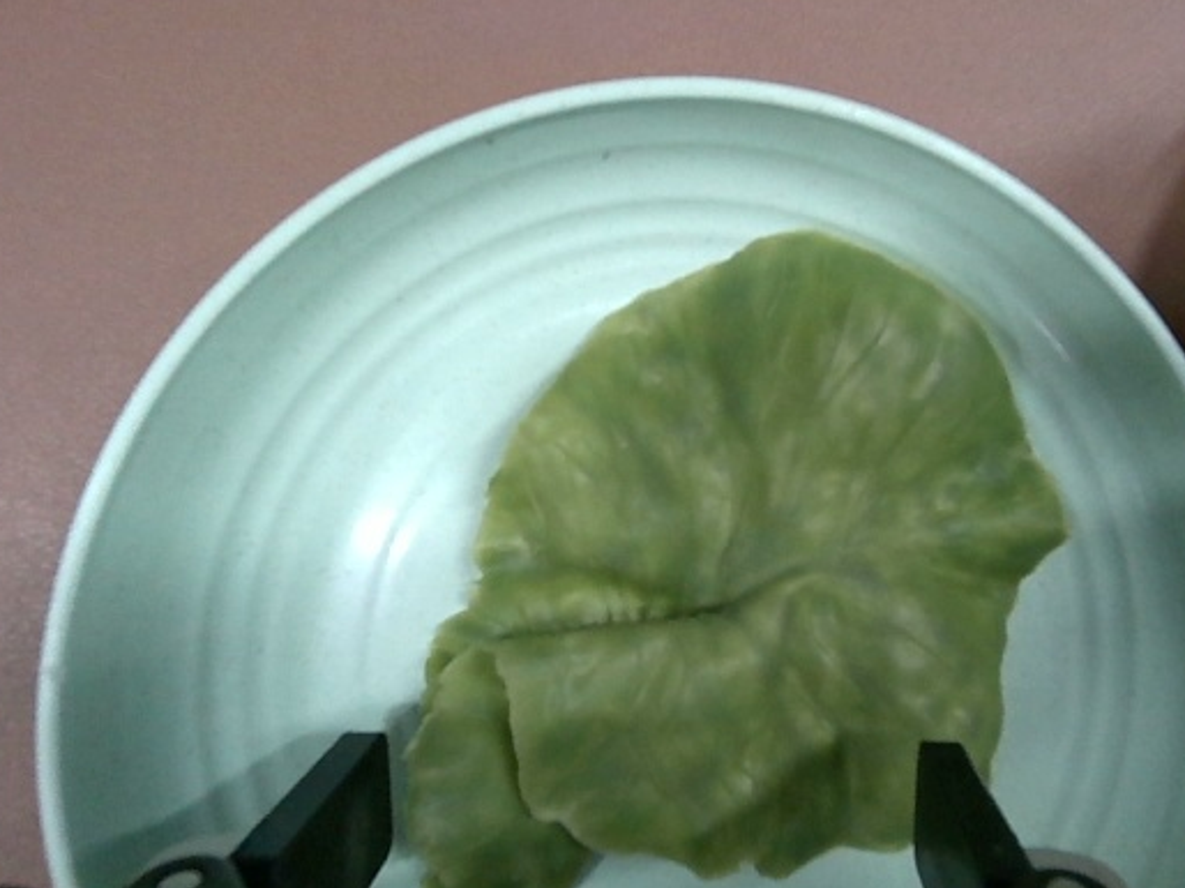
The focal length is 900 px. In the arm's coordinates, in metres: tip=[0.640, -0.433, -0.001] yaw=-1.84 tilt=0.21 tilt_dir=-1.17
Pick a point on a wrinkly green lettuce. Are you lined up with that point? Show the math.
Wrinkly green lettuce: at (773, 510)
Where the gripper would land: (654, 783)
Offset right in the image ≈ 0.022 m
Offset up in the image ≈ 0.050 m
Image right, in the arm's axes = (cos(yaw), sin(yaw)) = (cos(-1.84), sin(-1.84)) = (-0.266, -0.964)
Image up, in the arm's axes = (-sin(yaw), cos(yaw)) = (0.964, -0.266)
Move = offset right × image right + offset up × image up = 0.022 × (-0.266, -0.964) + 0.050 × (0.964, -0.266) = (0.042, -0.035) m
Target = tip + move = (0.640, -0.433) + (0.042, -0.035) = (0.682, -0.468) m
Distance to move = √(0.042² + (-0.035)²) = 0.055 m
Lined up (within 0.02 m)? 0.055 ≥ 0.02, so no
